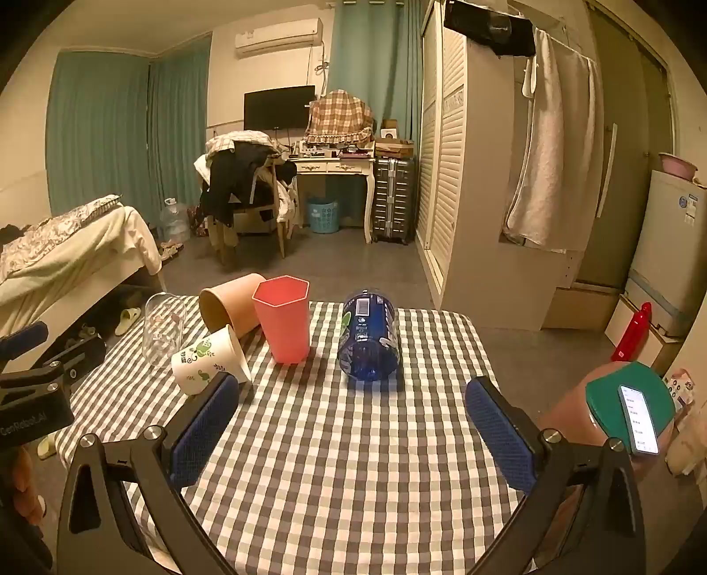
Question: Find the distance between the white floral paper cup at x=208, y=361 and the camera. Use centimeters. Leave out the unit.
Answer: 24.9

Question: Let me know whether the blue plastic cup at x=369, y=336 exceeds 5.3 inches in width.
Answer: No

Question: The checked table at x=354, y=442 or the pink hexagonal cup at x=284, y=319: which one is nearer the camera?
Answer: checked table

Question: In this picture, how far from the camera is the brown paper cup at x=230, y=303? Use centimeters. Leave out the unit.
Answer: 31.3

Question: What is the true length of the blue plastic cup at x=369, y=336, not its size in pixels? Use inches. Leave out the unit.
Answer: 4.4

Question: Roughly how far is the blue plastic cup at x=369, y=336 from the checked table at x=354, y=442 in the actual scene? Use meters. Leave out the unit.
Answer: 0.108

